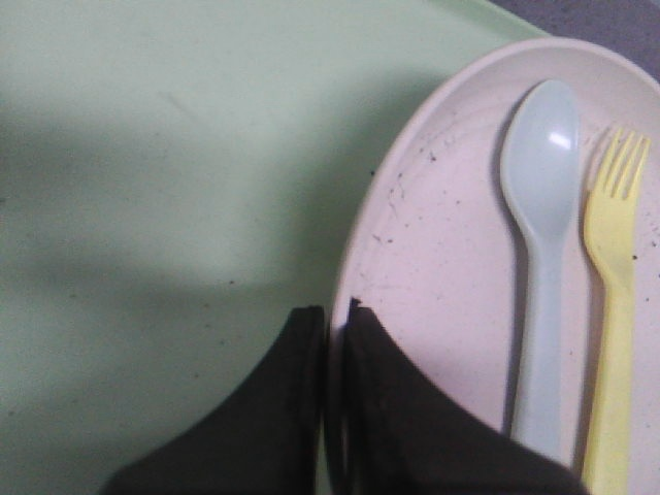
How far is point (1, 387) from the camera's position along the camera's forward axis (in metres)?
0.112

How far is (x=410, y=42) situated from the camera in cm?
22.1

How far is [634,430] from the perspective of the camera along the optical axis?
0.195 metres

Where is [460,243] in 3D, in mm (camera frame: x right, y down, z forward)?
(42, 6, 163)

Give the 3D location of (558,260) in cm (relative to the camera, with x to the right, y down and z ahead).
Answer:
(8.1, 1.3, 18.1)

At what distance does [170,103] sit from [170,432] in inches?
3.60

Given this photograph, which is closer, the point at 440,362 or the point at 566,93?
the point at 440,362

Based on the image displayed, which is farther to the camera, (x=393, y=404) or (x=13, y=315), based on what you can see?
(x=13, y=315)

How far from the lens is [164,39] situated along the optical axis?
0.154m

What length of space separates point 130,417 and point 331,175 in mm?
97

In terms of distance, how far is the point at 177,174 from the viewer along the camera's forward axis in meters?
0.147

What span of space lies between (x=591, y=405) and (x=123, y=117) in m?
0.187

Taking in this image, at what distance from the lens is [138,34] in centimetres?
15.0

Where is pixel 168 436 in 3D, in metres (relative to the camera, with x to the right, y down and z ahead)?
(-0.041, 0.054, 0.129)

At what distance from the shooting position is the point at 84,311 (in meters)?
0.125

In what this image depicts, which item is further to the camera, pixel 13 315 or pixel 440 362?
pixel 440 362

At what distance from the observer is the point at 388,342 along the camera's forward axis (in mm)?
100

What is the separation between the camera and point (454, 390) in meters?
0.157

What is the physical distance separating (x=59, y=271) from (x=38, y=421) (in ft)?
0.112

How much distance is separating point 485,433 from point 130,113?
0.401 feet

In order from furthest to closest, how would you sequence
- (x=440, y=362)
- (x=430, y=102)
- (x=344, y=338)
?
(x=440, y=362)
(x=430, y=102)
(x=344, y=338)

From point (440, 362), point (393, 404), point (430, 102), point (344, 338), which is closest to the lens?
point (393, 404)

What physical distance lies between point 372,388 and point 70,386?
0.259 ft
